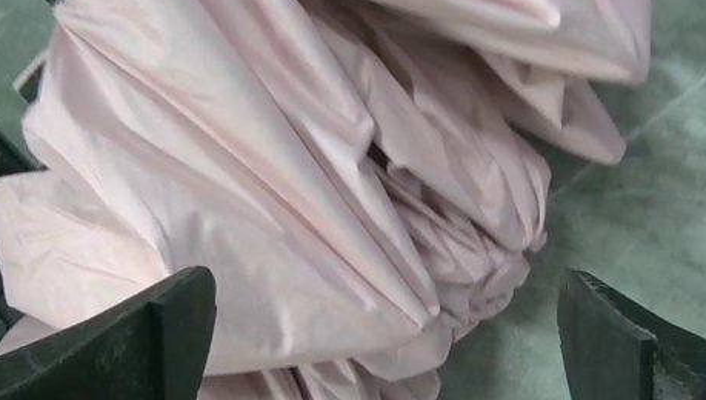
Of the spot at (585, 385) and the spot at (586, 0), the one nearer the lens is the spot at (585, 385).
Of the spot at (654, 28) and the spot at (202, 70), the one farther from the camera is the spot at (654, 28).
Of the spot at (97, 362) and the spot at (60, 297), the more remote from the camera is the spot at (60, 297).
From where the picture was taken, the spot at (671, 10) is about 23.1 centimeters away.
